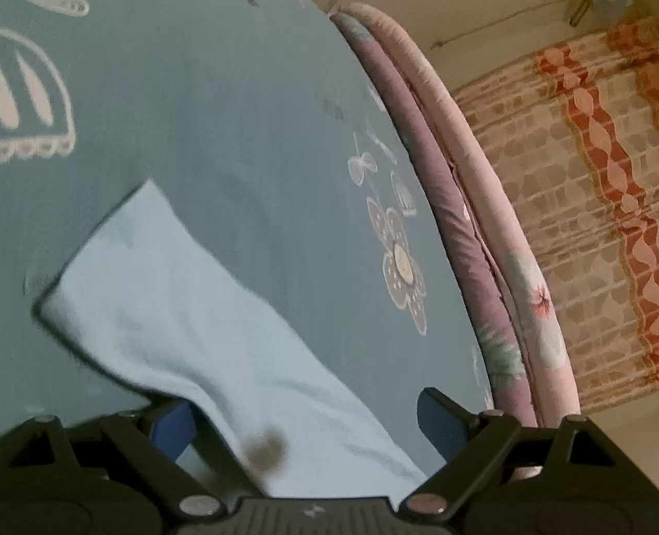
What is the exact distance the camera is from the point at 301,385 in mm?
198

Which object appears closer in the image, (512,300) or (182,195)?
(182,195)

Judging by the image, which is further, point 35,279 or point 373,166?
point 373,166

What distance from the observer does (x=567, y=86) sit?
1.949 meters

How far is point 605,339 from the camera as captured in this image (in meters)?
1.966

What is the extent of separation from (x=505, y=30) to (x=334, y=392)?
273.4 cm

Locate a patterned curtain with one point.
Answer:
(617, 221)

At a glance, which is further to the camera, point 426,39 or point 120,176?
point 426,39

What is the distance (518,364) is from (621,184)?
187.6 cm

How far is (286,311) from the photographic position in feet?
0.706

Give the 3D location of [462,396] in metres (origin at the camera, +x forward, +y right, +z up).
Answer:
(0.533, 0.201, -0.190)

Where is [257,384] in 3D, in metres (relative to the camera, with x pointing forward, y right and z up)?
(0.171, -0.034, -0.054)

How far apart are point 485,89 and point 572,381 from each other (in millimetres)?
2039

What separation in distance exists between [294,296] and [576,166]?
2447mm

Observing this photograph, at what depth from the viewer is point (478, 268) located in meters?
0.867

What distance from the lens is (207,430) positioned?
5.47 inches

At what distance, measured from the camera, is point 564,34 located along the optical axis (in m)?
1.940

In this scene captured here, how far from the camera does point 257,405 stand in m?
0.165
